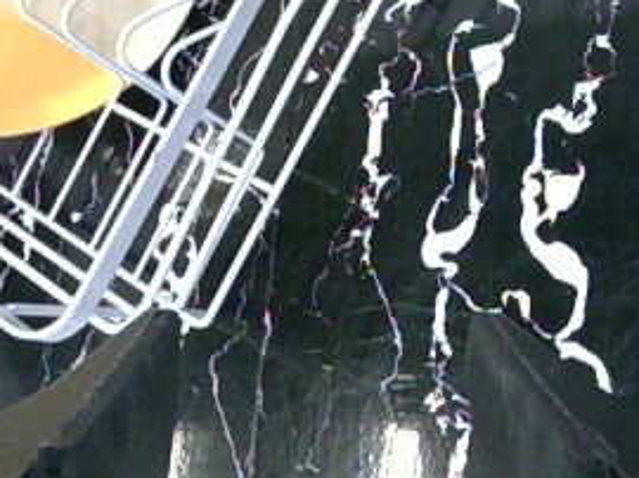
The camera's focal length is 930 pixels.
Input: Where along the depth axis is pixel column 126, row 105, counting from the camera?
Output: It's roughly 44.7 cm from the lens.
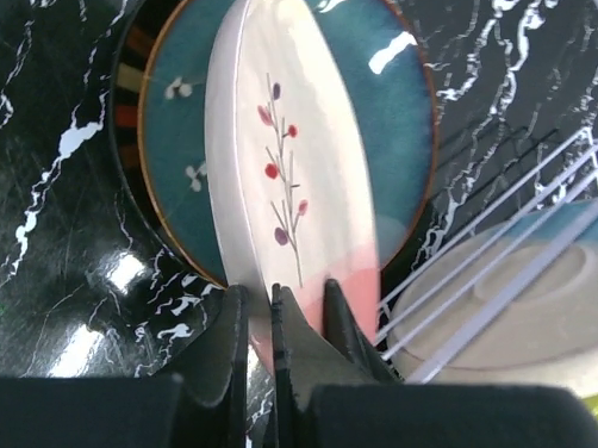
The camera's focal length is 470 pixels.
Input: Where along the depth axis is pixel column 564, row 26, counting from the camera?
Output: It's roughly 47.0 cm from the lens.
